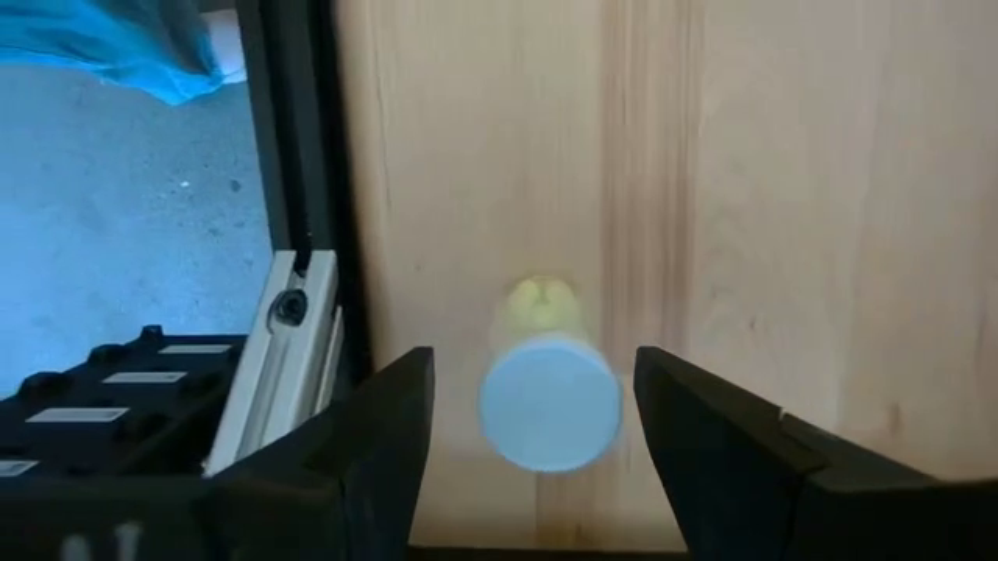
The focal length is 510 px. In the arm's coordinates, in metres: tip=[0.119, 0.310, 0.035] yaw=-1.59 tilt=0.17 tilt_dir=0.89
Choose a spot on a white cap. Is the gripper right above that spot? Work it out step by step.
White cap: pixel (549, 399)
Where the gripper would land: (547, 358)
Error right in the image ≈ 0.001 m
Error up in the image ≈ 0.001 m
Image right, in the arm's axes = (cos(yaw), sin(yaw)) = (cos(-1.59), sin(-1.59)) = (-0.019, -1.000)
Image up, in the arm's axes = (-sin(yaw), cos(yaw)) = (1.000, -0.019)
Move = error right × image right + error up × image up = 0.001 × (-0.019, -1.000) + 0.001 × (1.000, -0.019) = (0.001, -0.001) m
Target = tip + move = (0.119, 0.310) + (0.001, -0.001) = (0.120, 0.309) m
Length of the move = √(0.001² + (-0.001)²) = 0.001 m
Lined up (within 0.02 m)? 0.001 < 0.02, so yes
